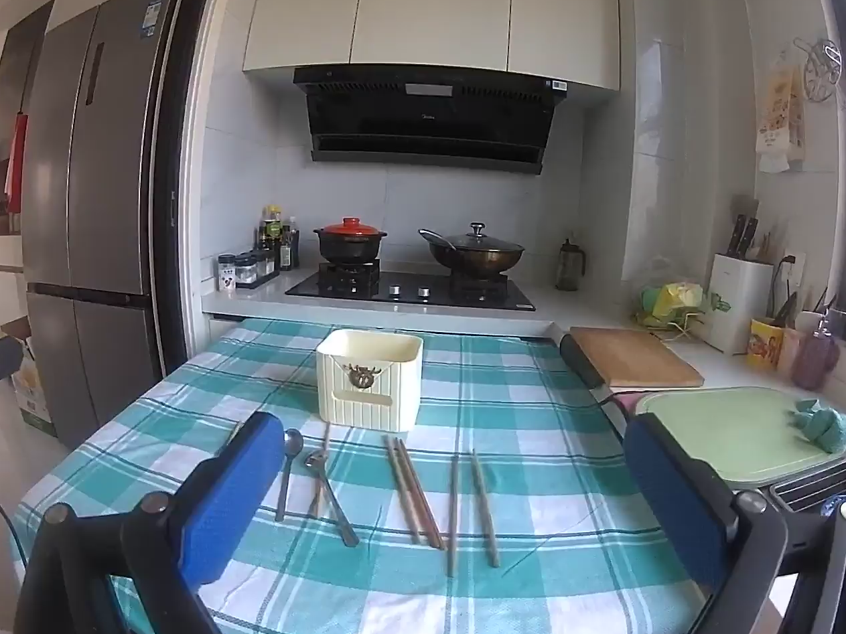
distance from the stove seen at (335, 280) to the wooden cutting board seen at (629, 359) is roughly nine hundred twenty-seven millimetres
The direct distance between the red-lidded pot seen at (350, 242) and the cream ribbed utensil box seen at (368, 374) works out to seven hundred seventy-one millimetres.
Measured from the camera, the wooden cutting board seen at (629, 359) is seven hundred ninety millimetres away.
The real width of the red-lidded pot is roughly two hundred four millimetres.
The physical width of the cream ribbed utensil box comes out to one hundred sixty-five millimetres.
